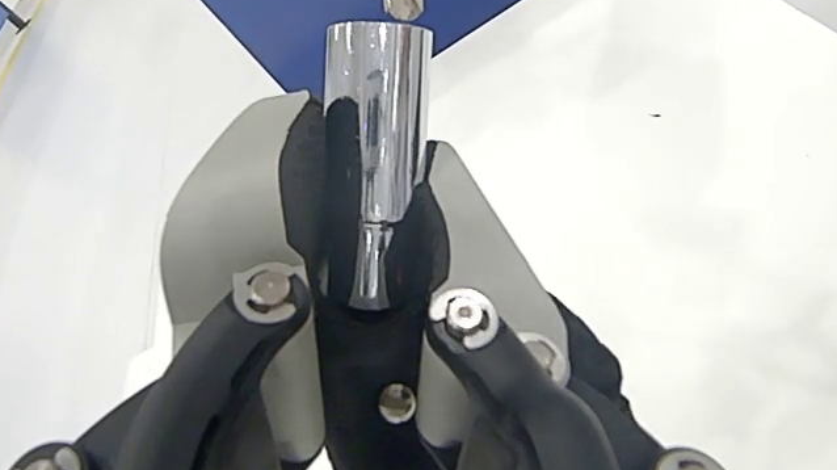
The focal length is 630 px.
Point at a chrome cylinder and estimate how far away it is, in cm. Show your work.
Pixel: (377, 63)
Opposite edges: (365, 308), (380, 21)
Span in the image = √((380 − 365)² + (308 − 21)²) = 287 px
Real span ≈ 4.9 cm
Depth = focal length × real span ÷ span in the image = 630 × 4.9 ÷ 287 = 10.8 cm
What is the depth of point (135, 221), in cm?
207.5
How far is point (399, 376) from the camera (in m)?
0.102
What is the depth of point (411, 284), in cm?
10.5
